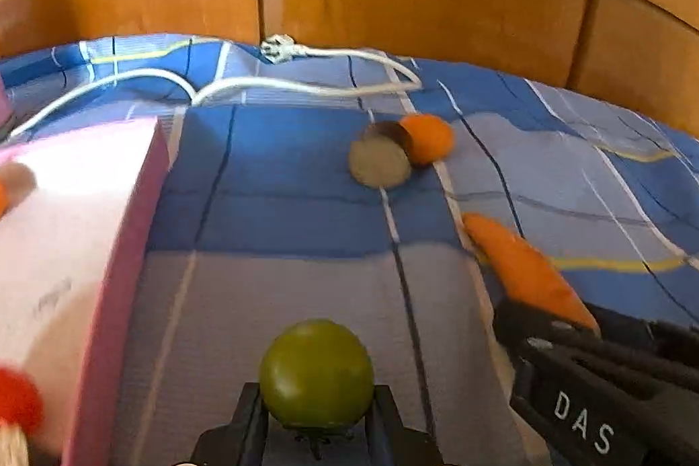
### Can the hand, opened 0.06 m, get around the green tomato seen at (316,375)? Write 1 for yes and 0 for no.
1

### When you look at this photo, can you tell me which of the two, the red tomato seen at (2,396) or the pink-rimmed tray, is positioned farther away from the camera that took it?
The pink-rimmed tray.

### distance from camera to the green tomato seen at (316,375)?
~0.10 m.

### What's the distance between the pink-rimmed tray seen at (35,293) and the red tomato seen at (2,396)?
~0.07 m.

